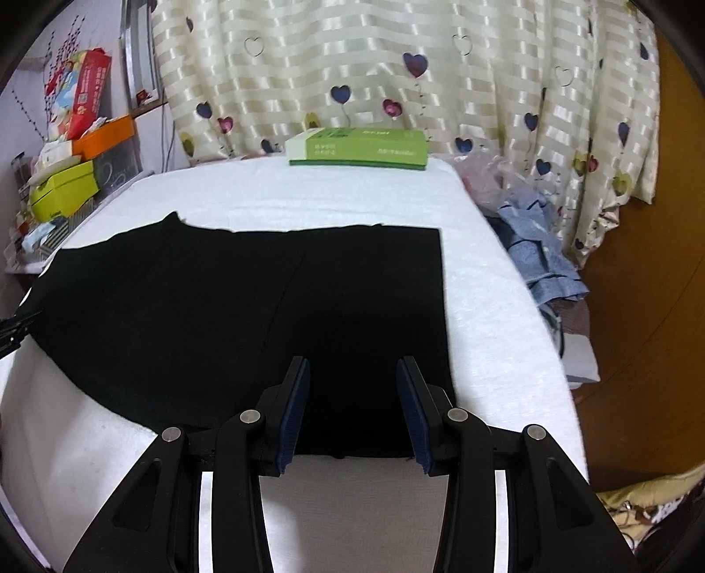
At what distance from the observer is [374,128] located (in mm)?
458

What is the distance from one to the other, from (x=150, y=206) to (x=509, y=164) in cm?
73.2

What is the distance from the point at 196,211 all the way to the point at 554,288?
60.1 centimetres

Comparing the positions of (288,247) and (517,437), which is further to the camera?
(288,247)

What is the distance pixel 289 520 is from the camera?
9.8cm

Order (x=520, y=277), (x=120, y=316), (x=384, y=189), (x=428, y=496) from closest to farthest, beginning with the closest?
(x=428, y=496) → (x=120, y=316) → (x=520, y=277) → (x=384, y=189)

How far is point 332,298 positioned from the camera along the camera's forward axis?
0.592 feet

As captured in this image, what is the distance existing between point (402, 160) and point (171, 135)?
2.239 ft

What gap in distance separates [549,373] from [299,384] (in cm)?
17.0

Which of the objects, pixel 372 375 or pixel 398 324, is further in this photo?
pixel 398 324

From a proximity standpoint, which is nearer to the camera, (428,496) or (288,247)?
(428,496)

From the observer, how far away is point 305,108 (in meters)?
0.51

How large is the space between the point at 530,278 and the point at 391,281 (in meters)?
0.34

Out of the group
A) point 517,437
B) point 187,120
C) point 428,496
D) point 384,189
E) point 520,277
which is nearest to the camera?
point 517,437

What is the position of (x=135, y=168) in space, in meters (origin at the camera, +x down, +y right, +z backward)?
(-0.414, -0.696, -0.598)

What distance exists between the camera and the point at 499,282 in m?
0.21

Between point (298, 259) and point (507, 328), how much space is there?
0.559 ft

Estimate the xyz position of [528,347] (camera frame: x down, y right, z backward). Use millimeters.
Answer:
(37, 129, -165)

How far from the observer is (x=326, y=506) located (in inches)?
4.09

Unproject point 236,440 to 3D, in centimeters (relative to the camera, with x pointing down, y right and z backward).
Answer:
(4.0, -3.2, -6.3)

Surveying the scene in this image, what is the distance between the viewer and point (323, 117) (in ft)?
1.69

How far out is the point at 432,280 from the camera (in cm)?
18.9

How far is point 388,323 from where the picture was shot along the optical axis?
6.52 inches
